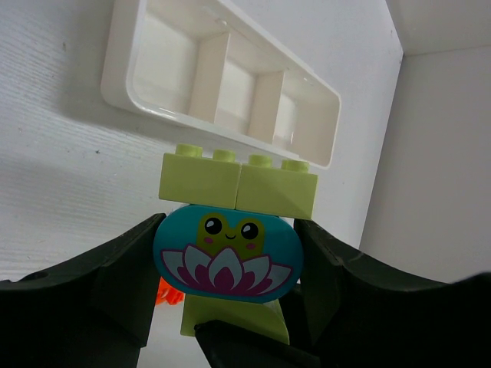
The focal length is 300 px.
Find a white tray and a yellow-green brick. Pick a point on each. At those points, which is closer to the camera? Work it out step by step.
White tray: pixel (192, 63), depth ~ 27.1 cm
Yellow-green brick: pixel (193, 179), depth ~ 12.0 cm
Depths: 12.0 < 27.1
Closer: yellow-green brick
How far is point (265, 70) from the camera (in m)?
0.321
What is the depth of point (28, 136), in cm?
19.1
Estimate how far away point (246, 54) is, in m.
0.286
